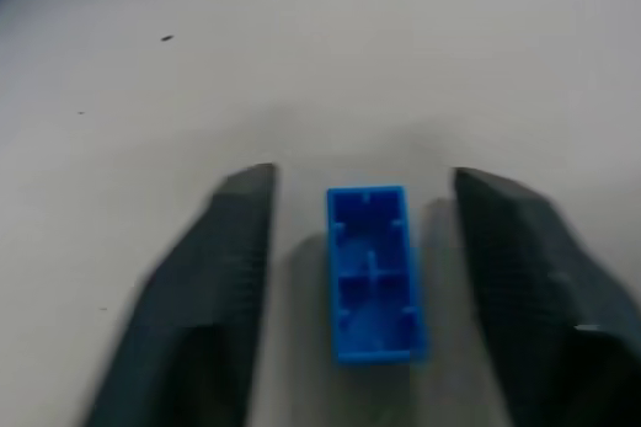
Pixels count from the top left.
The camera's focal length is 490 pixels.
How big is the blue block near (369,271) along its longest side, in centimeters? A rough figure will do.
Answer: 3
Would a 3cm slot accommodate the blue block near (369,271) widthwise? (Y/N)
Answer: Y.
